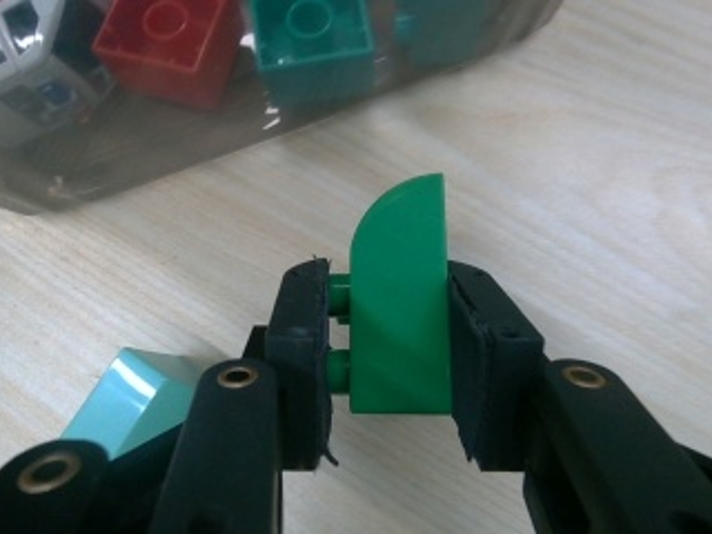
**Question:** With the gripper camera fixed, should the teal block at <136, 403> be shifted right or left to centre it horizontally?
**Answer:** Right.

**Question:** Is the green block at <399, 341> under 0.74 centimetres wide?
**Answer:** No.

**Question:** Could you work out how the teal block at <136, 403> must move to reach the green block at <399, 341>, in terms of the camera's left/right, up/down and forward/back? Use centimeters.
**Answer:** Right 5.5 centimetres, up 1.6 centimetres, back 1.6 centimetres.

